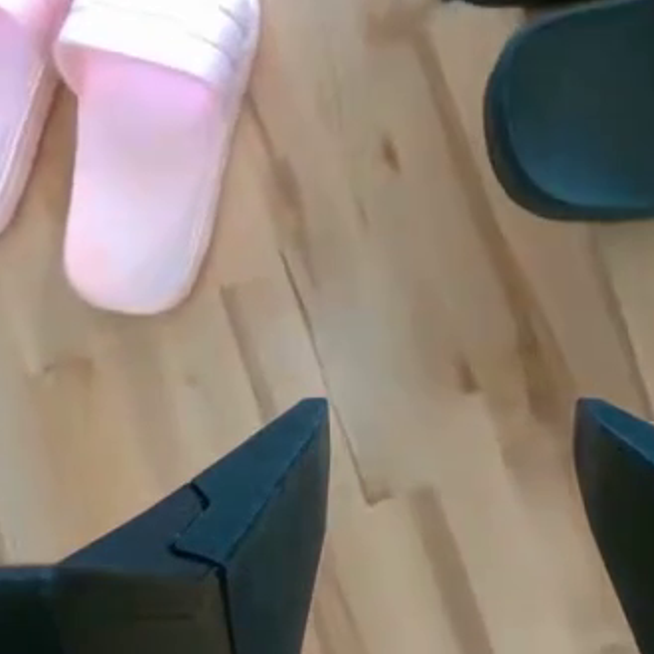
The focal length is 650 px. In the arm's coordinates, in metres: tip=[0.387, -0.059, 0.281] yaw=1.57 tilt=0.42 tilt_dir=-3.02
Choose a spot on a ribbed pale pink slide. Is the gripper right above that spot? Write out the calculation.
Ribbed pale pink slide: pixel (160, 32)
Going straight down, the gripper lands at: (450, 375)
Gap right in the image ≈ -0.161 m
Gap up in the image ≈ 0.193 m
Image right, in the arm's axes = (cos(yaw), sin(yaw)) = (cos(1.57), sin(1.57)) = (0.001, 1.000)
Image up, in the arm's axes = (-sin(yaw), cos(yaw)) = (-1.000, 0.001)
Move = gap right × image right + gap up × image up = -0.161 × (0.001, 1.000) + 0.193 × (-1.000, 0.001) = (-0.193, -0.161) m
New position = tip + move = (0.387, -0.059) + (-0.193, -0.161) = (0.194, -0.220) m
Length of the move = √((-0.193)² + (-0.161)²) = 0.251 m
Lined up (within 0.02 m)? 0.251 ≥ 0.02, so no
